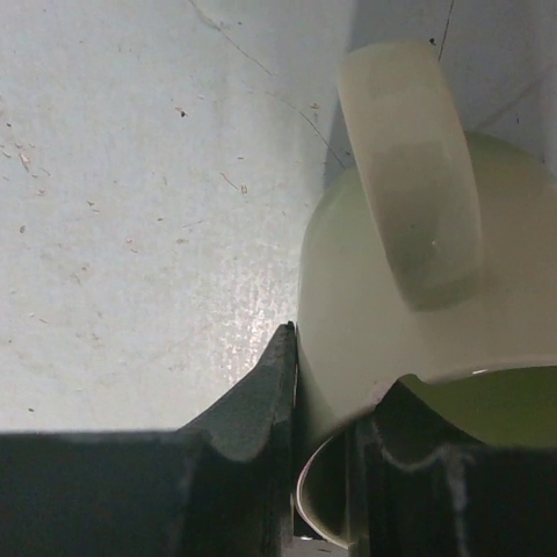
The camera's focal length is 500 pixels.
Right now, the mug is 0.072 metres from the gripper tips.
